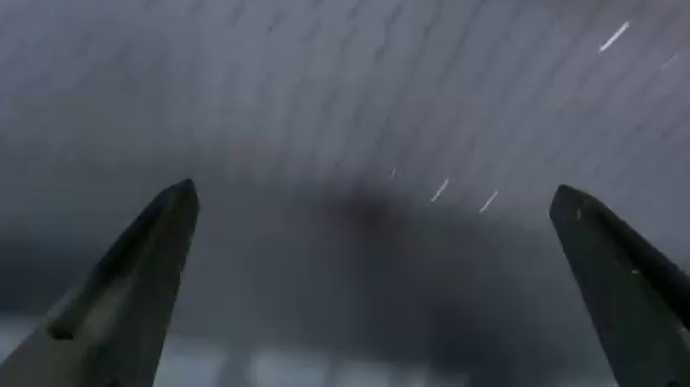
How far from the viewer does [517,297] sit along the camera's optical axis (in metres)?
0.422

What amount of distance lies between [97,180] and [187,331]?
16.8 cm

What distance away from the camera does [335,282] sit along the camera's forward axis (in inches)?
15.42

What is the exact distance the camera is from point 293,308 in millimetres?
365

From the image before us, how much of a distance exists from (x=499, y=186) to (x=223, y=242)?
265 millimetres

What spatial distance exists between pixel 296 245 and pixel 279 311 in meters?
0.068

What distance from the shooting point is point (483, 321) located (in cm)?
39.8

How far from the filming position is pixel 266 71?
0.380 metres

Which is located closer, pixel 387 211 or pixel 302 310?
pixel 302 310

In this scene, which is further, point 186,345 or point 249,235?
point 249,235

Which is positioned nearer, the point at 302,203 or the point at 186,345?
the point at 186,345

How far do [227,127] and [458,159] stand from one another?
0.212 meters

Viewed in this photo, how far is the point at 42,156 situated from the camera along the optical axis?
1.348ft

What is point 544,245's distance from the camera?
0.475 meters

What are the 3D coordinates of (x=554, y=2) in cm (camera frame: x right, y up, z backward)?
(15.1, 13.8, -34.4)

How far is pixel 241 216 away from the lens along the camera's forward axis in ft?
1.377

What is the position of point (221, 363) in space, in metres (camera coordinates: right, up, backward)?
(-0.088, -0.121, -0.323)

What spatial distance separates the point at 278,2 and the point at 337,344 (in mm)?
259

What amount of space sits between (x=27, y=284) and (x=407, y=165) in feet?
1.055

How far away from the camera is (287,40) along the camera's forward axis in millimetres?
363

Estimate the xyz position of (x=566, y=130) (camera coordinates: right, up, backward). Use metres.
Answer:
(0.194, 0.055, -0.413)
